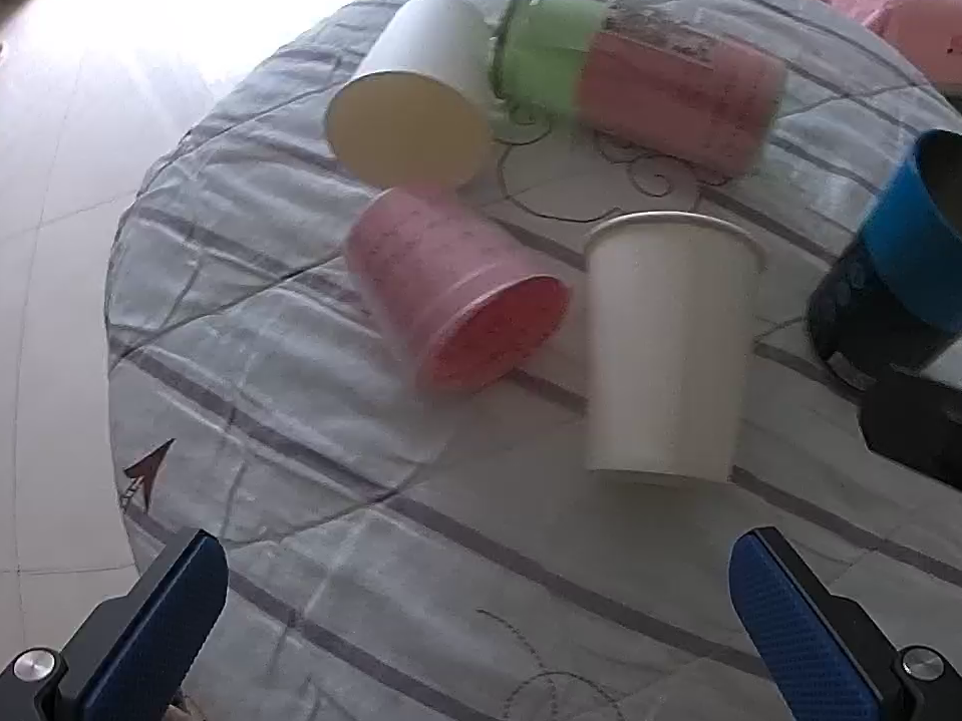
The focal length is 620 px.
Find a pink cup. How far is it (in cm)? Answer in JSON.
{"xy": [467, 305], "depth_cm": 19.4}
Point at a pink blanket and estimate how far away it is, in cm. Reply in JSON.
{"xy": [958, 46], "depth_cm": 62.5}
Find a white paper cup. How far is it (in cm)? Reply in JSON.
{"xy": [668, 278], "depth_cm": 19.7}
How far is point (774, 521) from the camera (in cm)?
22.2
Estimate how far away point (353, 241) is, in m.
0.23
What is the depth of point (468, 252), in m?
0.21
